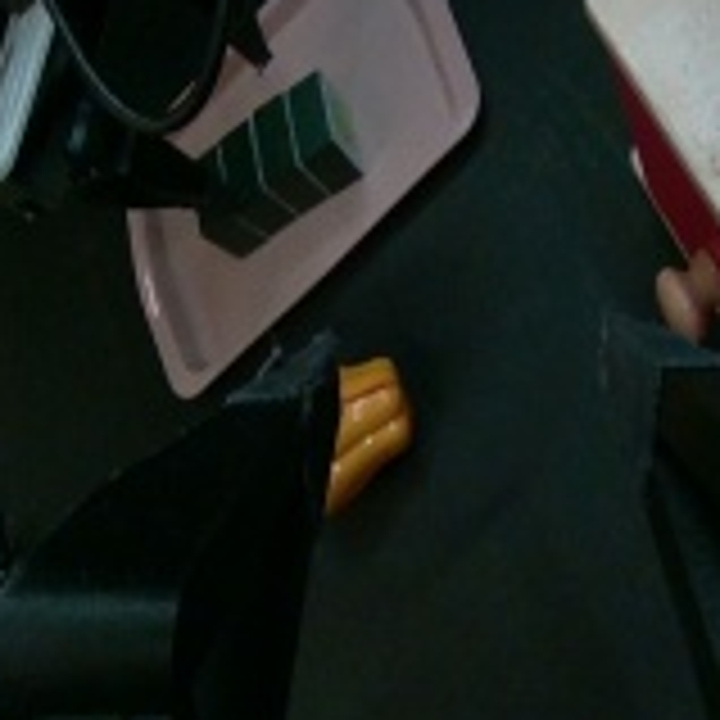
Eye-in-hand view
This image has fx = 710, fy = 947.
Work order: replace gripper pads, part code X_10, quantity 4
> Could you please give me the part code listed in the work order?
X_10
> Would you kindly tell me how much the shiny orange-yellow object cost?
I'm afraid I can't tell its price from a photo.
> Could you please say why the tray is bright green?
It isn't green; it's pale pink.
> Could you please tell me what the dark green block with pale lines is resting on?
The dark green block is resting in the pale pink tray.
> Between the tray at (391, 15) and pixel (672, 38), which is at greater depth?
tray at (391, 15)
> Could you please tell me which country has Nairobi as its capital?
Kenya
